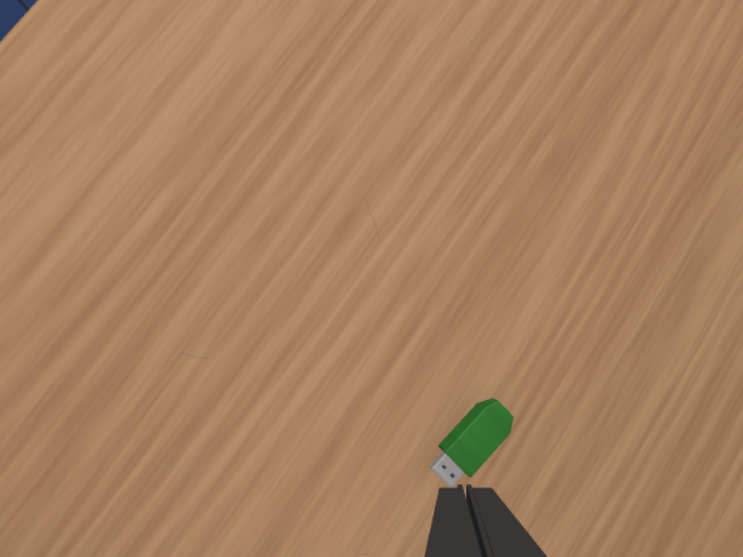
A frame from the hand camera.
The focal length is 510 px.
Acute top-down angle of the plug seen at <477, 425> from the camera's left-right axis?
about 44 degrees
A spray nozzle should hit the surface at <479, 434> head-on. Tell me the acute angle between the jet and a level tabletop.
about 90 degrees
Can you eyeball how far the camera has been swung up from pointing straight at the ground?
about 11 degrees
